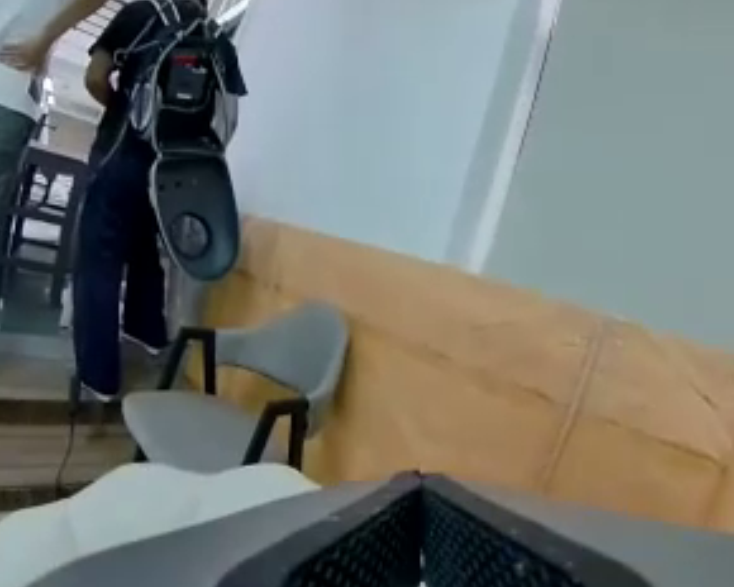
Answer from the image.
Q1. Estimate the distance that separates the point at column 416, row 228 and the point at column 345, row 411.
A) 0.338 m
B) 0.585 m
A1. B

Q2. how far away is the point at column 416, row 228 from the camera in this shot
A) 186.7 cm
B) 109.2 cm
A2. B

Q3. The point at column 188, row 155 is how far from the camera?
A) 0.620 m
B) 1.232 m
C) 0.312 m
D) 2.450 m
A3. B

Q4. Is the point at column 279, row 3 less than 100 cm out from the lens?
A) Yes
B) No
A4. B

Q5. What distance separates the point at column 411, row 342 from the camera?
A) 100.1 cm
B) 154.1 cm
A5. A

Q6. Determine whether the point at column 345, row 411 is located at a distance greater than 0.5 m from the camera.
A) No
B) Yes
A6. B

